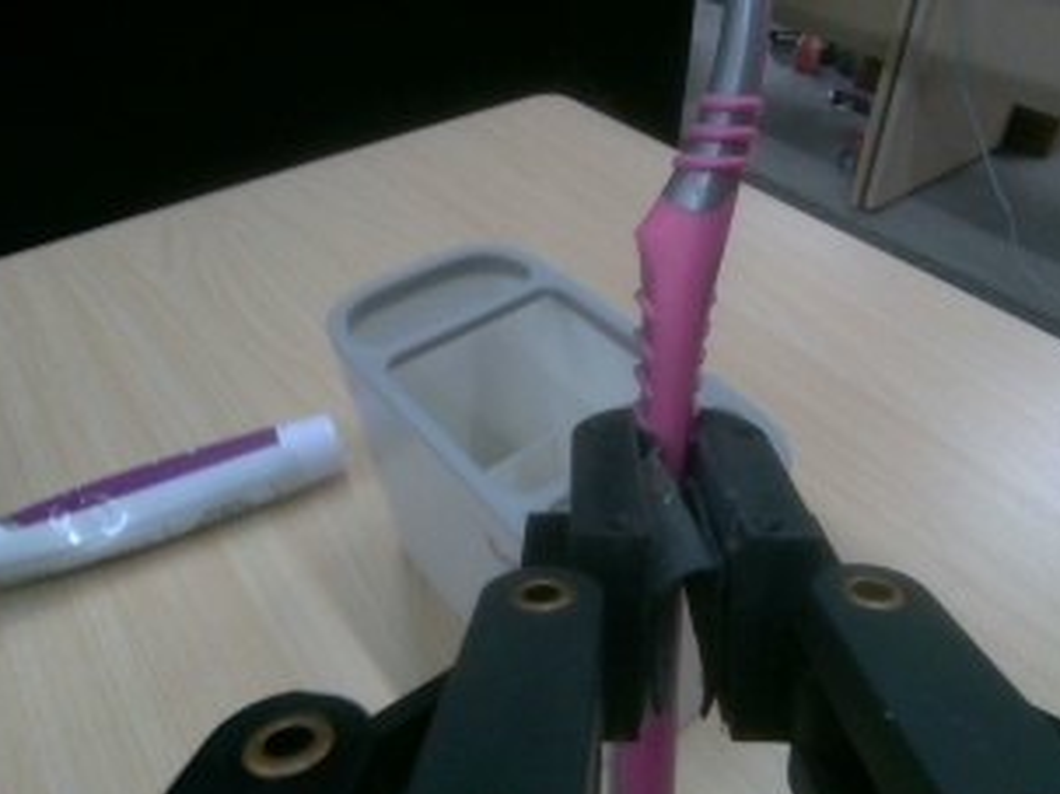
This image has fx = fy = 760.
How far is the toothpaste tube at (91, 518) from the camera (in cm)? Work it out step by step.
Real size: about 2.9 cm
Endpoints: (82, 487), (104, 557)
Size in the image = sqrt((104 - 82)^2 + (557 - 487)^2) = 73 px
Distance from the camera = focal length * real size / size in the image = 760 * 2.9 / 73 = 30.2 cm
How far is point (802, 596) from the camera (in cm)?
7.3
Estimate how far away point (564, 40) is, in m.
0.887
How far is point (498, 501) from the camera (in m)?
0.190
